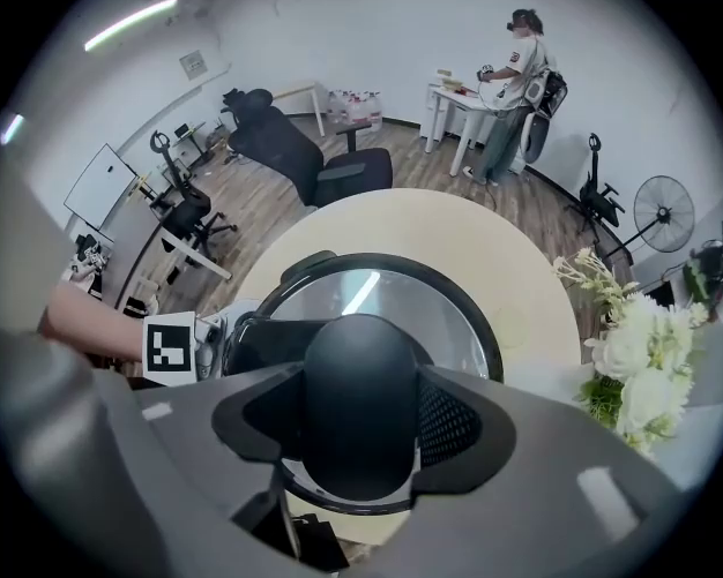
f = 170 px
Which is farther out, the spot at (213, 203) or the round black knob near (357, 375)?
Answer: The spot at (213, 203), it's more distant.
If I'm looking through this camera, how far away is the spot at (218, 303)?
Answer: Roughly 1.28 m from the viewpoint.
Distance of the spot at (210, 254) from the lens?
Answer: Around 1.42 m.
camera to the spot at (409, 141) distance pls
Answer: About 1.82 m.
Need to know if the spot at (423, 226) is further from the camera than the spot at (230, 208).
Answer: no
If I'm looking through this camera, how far away is the spot at (319, 278)?
Answer: About 0.20 m from the camera.
